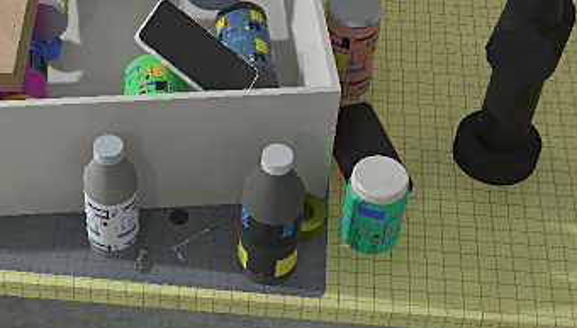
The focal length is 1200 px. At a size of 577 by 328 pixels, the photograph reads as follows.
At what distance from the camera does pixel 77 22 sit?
5.033 feet

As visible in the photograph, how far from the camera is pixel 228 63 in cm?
137.3

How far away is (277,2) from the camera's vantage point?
62.44 inches

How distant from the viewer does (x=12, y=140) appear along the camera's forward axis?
4.037 feet

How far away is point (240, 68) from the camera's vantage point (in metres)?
1.379

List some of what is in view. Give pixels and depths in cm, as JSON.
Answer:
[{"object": "phone", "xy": [194, 51], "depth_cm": 135.6}, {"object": "bottle", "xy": [111, 199], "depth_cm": 121.4}]

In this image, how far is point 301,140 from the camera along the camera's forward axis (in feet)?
4.230

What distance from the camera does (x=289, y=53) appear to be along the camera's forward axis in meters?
1.522

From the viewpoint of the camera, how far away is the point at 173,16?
135.7 centimetres
